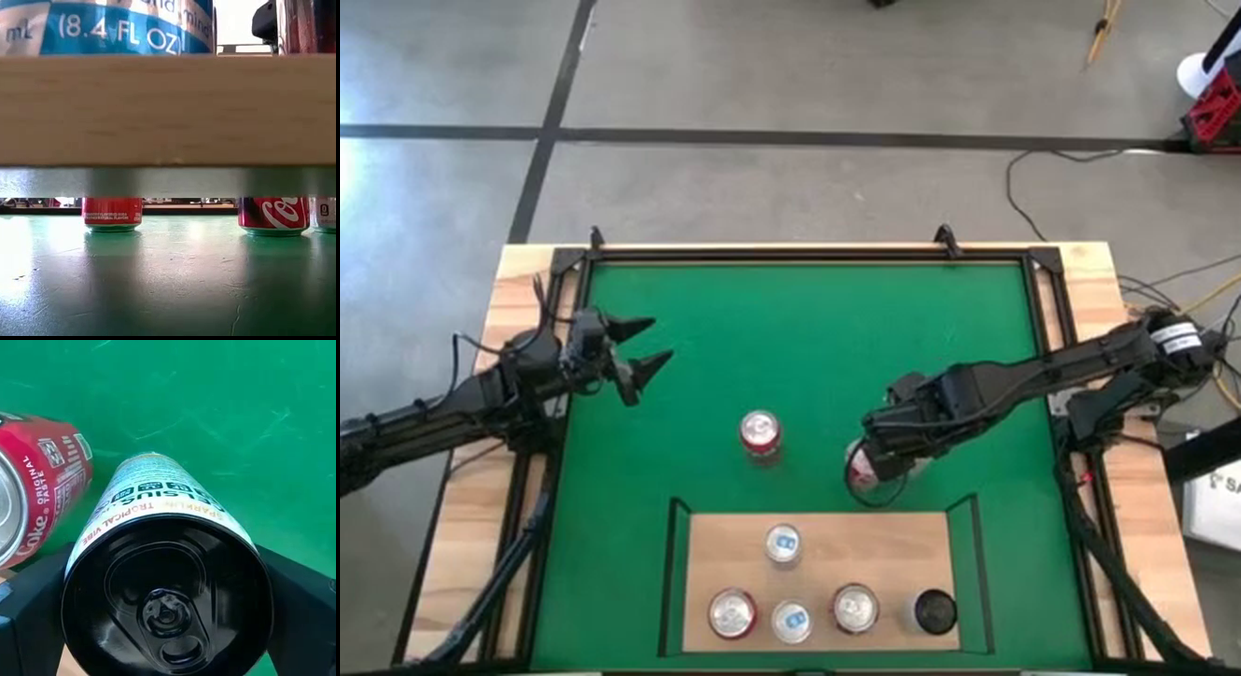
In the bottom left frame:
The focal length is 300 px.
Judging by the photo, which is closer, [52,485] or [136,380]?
[52,485]

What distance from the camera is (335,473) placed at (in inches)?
8.71

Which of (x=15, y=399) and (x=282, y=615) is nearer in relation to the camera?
(x=282, y=615)

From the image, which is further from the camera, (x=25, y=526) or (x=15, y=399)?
(x=15, y=399)

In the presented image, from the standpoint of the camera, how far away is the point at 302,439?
21.3cm

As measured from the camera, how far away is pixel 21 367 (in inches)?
7.37

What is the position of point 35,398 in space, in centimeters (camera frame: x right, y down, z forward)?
(-8.8, -7.3, 19.3)

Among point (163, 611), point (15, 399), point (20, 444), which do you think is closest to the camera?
point (163, 611)

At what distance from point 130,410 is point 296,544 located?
15.6cm

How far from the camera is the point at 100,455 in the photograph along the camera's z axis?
0.208m

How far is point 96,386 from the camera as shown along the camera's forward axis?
194 millimetres

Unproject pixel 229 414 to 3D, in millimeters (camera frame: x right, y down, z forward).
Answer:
(40, -62, 206)

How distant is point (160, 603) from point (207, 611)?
1.2cm

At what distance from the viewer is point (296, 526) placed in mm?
232

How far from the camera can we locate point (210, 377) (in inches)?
7.79

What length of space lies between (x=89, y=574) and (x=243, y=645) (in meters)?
0.043

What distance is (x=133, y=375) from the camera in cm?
19.5

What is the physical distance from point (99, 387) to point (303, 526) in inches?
6.90

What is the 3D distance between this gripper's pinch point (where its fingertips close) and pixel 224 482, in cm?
12.2

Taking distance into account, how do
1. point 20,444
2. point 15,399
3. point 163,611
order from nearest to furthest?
point 163,611, point 20,444, point 15,399

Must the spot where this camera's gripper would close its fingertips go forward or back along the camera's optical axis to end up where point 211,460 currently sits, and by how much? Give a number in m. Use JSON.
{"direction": "forward", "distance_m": 0.105}

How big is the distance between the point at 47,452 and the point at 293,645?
102 mm

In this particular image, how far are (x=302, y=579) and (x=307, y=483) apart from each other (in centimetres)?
16.2

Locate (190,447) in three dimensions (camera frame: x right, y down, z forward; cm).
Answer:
(1.5, -4.1, 21.1)

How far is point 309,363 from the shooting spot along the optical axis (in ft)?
0.654

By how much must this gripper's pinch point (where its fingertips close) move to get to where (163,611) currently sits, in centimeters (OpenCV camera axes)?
(-0.1, 0.6, -3.8)

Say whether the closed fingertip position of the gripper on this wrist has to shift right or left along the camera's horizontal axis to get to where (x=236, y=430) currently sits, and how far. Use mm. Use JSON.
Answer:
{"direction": "right", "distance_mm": 46}
